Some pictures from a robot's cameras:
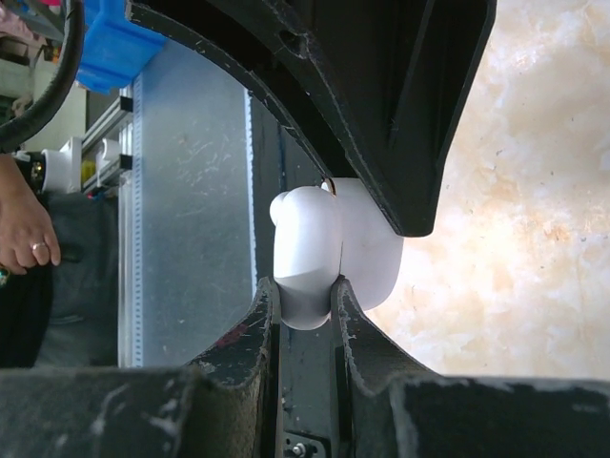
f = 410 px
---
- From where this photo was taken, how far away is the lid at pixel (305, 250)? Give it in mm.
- It's 131 millimetres away.
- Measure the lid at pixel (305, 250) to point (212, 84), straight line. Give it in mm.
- roughly 542 millimetres
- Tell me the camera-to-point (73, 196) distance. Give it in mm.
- Estimated at 971 millimetres.
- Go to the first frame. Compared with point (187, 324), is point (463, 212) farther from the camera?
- no
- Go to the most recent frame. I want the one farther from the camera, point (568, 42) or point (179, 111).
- Point (179, 111) is further away.
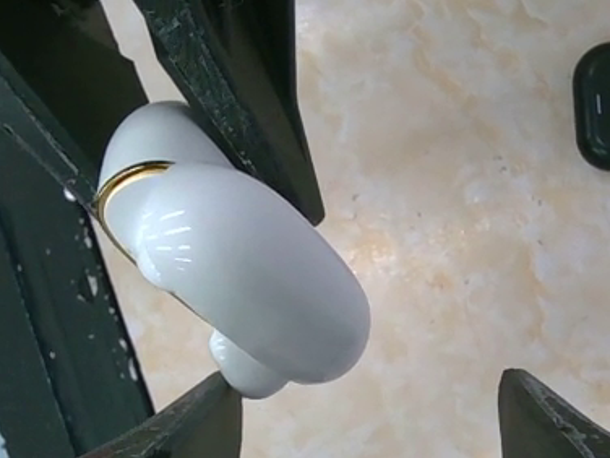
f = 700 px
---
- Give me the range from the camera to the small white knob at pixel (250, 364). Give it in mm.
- Its depth is about 129 millimetres.
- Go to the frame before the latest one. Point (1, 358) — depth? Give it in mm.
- The depth is 832 millimetres.
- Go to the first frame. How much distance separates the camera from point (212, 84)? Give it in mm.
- Looks like 609 millimetres.
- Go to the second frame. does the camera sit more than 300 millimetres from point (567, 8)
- yes
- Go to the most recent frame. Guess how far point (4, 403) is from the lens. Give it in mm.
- Its depth is about 507 millimetres.
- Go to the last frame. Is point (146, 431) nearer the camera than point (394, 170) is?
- yes
